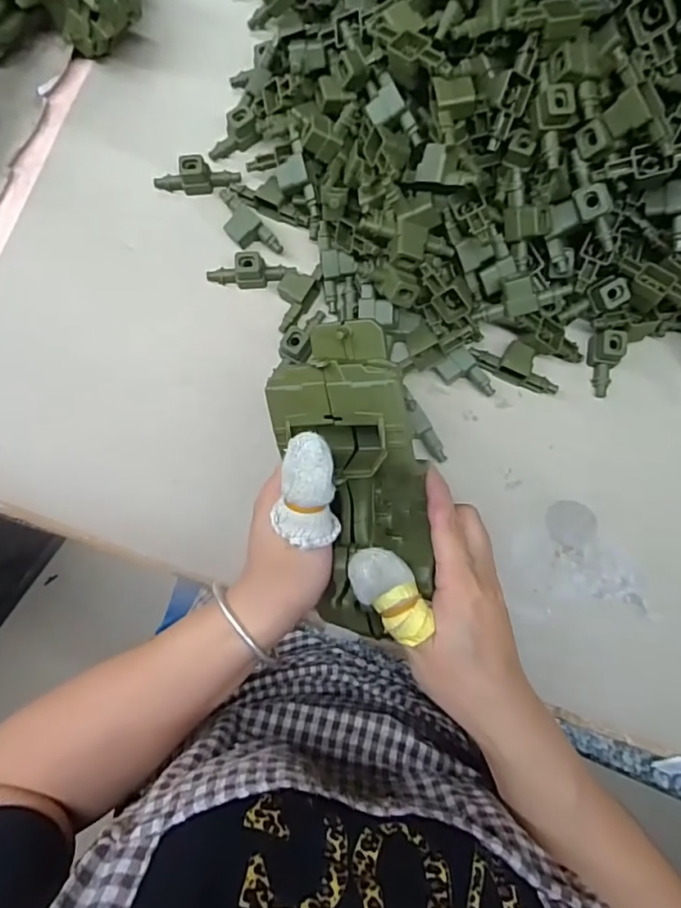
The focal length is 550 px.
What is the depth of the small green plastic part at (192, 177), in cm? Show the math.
Endpoints: (153, 180), (241, 179)
Real span ≈ 6.9 cm
Apparent span = √((241 - 153)² + (180 - 179)²) = 88 px
Depth = focal length × real span / apparent span = 550 × 6.9 / 88 = 43.1 cm
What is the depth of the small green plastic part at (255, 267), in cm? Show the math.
Endpoints: (208, 271), (292, 271)
Real span ≈ 6.4 cm
Apparent span = 292 - 208 = 84 px
Depth = focal length × real span / apparent span = 550 × 6.4 / 84 = 41.9 cm
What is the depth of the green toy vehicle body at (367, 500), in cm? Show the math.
Endpoints: (310, 340), (383, 635)
Real span ≈ 17.1 cm
Apparent span = √((383 - 310)² + (635 - 340)²) = 304 px
Depth = focal length × real span / apparent span = 550 × 17.1 / 304 = 30.9 cm
